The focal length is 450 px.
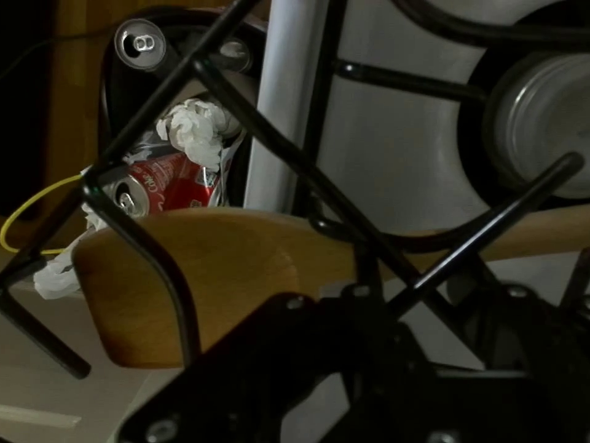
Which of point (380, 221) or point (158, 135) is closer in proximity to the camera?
point (380, 221)

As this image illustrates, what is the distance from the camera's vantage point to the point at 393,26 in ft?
0.614

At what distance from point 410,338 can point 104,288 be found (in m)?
0.136

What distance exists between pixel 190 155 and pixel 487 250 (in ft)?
1.097

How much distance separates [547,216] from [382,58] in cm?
9.9

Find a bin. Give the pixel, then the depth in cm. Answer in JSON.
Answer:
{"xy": [106, 98], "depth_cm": 52.8}

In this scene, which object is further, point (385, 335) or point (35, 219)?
point (35, 219)

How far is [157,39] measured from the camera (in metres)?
0.513

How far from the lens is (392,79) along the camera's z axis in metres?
0.150

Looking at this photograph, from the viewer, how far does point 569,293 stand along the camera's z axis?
0.170m

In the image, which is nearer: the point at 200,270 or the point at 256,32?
the point at 200,270

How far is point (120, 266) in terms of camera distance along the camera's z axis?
7.27 inches

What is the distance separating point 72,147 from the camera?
1.143 m

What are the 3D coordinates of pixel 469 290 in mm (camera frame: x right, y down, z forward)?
(56, 22, 140)

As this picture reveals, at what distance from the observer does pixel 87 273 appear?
0.185 meters

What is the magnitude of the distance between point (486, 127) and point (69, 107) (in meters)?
1.125

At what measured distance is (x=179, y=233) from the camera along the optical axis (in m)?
0.183

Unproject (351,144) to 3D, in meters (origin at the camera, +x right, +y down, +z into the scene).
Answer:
(0.025, -0.035, 0.201)
